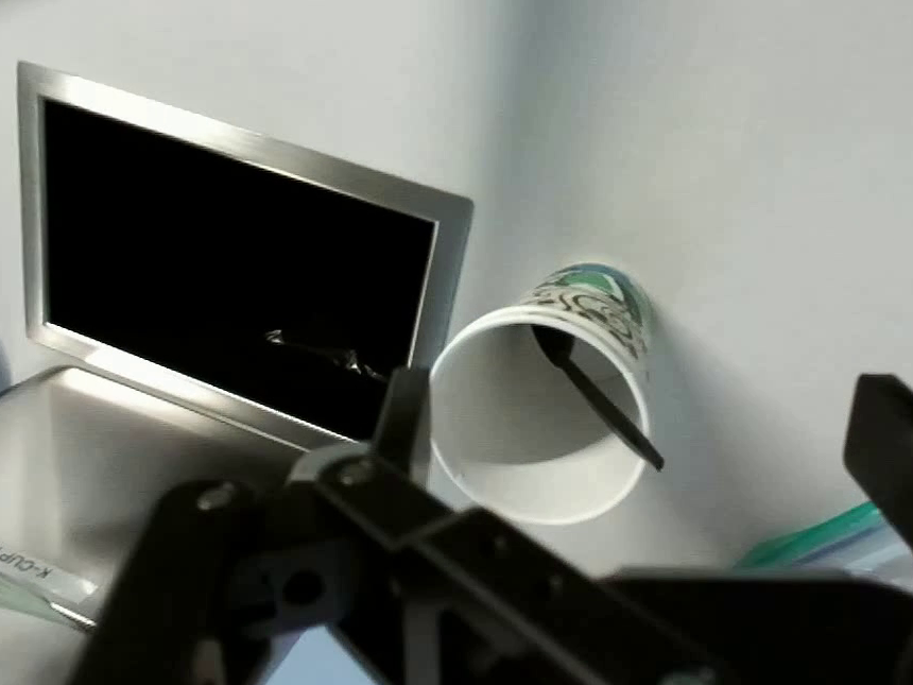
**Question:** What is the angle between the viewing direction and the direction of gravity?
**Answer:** 31°

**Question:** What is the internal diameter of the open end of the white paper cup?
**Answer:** 8.2 cm

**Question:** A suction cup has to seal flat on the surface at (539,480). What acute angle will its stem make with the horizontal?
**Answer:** 5°

